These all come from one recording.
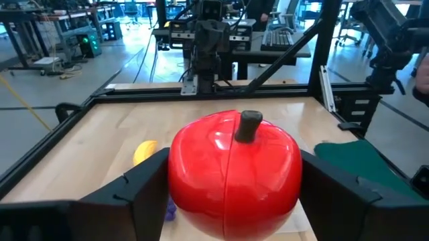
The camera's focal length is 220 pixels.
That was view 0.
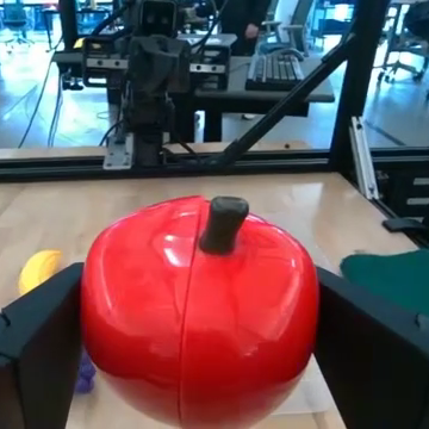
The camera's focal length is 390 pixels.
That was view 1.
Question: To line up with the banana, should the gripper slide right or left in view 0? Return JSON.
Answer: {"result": "left"}

